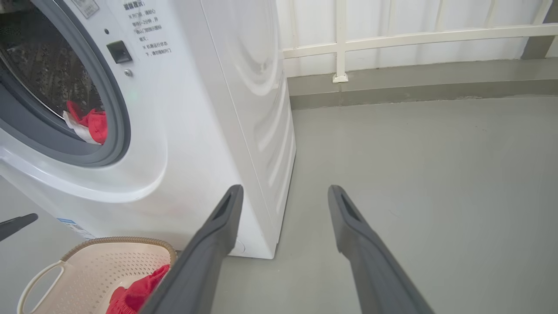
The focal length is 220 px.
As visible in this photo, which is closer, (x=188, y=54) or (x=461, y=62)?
(x=188, y=54)

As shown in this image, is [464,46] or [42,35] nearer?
[42,35]

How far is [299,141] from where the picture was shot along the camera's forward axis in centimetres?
78.2

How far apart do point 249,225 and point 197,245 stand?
0.322m

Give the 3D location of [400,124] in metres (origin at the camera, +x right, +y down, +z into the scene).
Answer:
(0.437, -0.108, 0.753)

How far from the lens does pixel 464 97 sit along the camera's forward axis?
31.42 inches

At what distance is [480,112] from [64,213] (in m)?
1.270

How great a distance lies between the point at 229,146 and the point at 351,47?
80.7 centimetres

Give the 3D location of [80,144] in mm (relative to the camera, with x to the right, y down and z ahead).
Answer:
(-371, -20, 391)

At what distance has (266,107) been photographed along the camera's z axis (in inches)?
15.75

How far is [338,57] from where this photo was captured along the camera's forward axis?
2.896 feet

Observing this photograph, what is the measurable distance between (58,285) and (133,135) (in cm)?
38.1

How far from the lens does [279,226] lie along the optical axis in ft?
1.641

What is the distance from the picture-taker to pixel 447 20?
30.76 inches

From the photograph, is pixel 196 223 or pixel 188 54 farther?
pixel 196 223

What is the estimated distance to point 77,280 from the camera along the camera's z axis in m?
0.433

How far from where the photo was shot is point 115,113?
0.281 m

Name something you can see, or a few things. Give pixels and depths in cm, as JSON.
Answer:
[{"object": "low grey kerb", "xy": [414, 83], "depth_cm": 83.2}]
